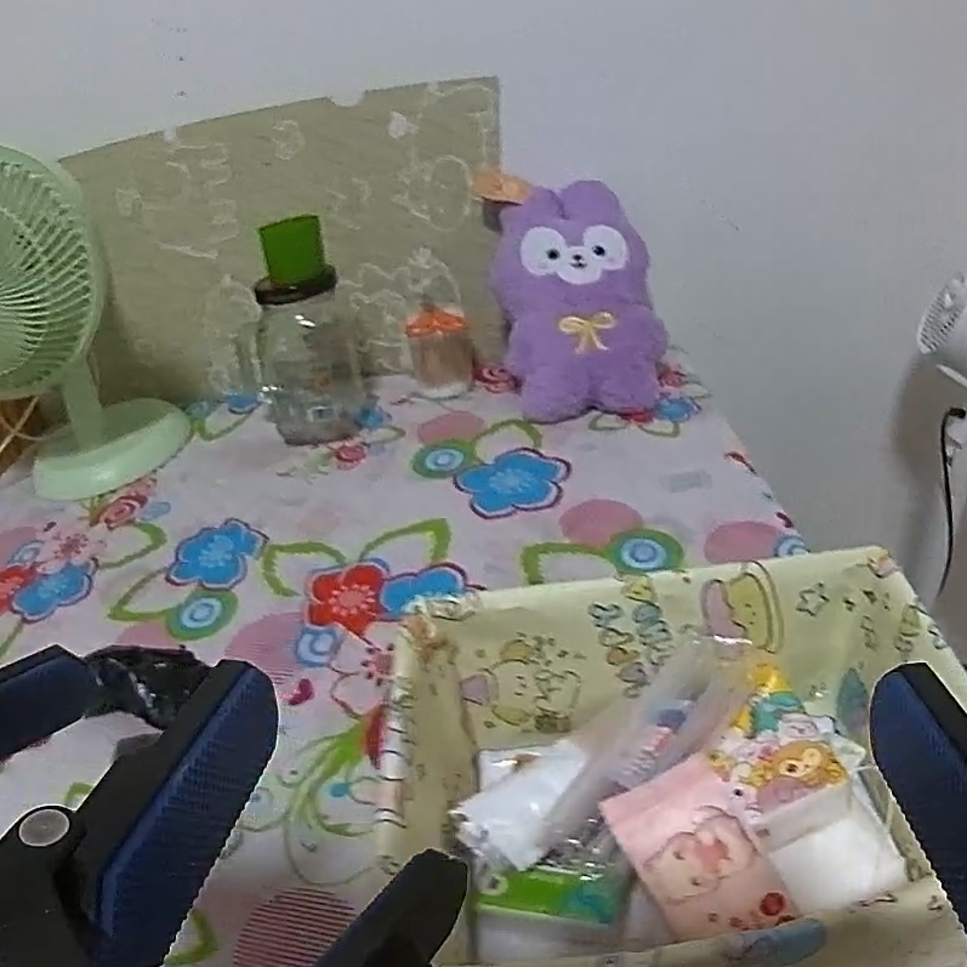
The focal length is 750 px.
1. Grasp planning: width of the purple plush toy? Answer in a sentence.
The true width of the purple plush toy is 12.1 centimeters.
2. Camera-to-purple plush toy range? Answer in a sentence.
Measured from the camera, the purple plush toy is 60.7 centimeters away.
